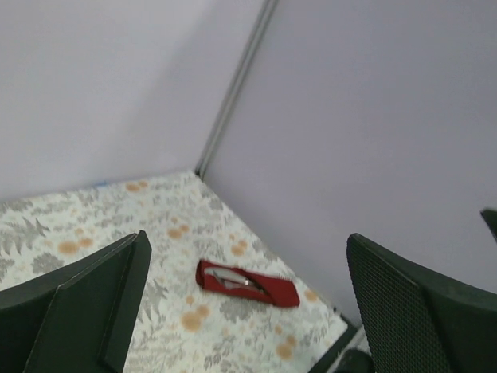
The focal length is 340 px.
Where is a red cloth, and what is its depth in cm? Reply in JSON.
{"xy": [280, 295], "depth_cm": 87.1}
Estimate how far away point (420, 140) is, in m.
0.803
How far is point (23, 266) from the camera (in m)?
0.672
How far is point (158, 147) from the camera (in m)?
1.032
